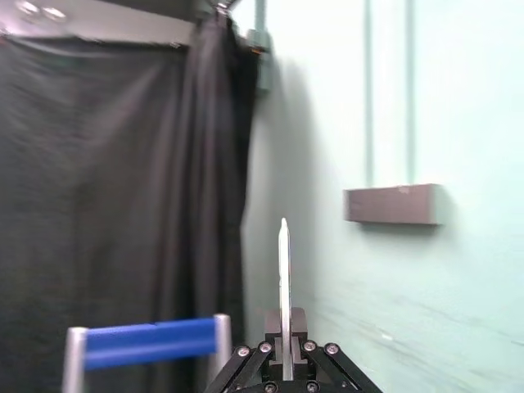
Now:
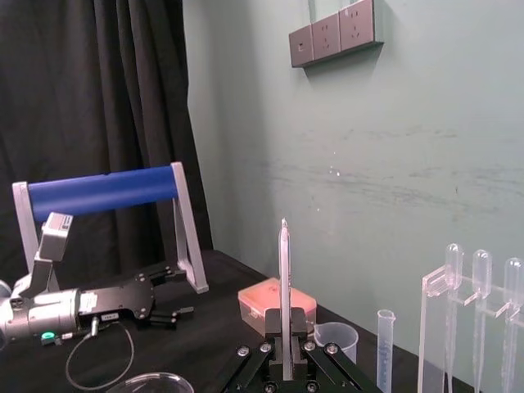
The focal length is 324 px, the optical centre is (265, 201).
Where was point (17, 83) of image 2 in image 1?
[104, 197]
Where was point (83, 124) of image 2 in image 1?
[148, 236]
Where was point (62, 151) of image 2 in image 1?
[126, 258]
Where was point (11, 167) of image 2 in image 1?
[81, 267]
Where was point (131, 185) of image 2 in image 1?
[177, 337]
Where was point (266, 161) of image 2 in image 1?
[313, 296]
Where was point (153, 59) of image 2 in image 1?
[219, 194]
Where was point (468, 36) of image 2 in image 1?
out of view
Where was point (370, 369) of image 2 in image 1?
out of view
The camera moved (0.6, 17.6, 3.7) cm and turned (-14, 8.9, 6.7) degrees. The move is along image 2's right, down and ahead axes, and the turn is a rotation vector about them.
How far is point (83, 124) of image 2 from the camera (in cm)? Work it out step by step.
Same point in image 1: (148, 236)
Lens distortion: small
Without the rotation = (148, 236) rotated by (14, -8.9, -6.7) degrees = (88, 174)
Parallax in y = 174 - 124 = 50 px
Pixels from centre = 174 - 201 = -27 px
Depth = (focal length · move down - pixels from centre · move ahead) / parallax = (324 · 17.6 - (-27) · 3.7) / 50 = (5702.4 - (-99.9)) / 50 = 5802.3 / 50 = 116.0 cm
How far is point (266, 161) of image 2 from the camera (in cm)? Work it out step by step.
Same point in image 1: (313, 296)
Lens distortion: small
Without the rotation = (313, 296) rotated by (14, -8.9, -6.7) degrees = (267, 211)
Parallax in y = 211 - 161 = 50 px
Pixels from centre = 211 - 201 = 10 px
Depth = (focal length · move down - pixels from centre · move ahead) / parallax = (324 · 17.6 - 10 · 3.7) / 50 = (5702.4 - 37) / 50 = 5665.4 / 50 = 113.3 cm
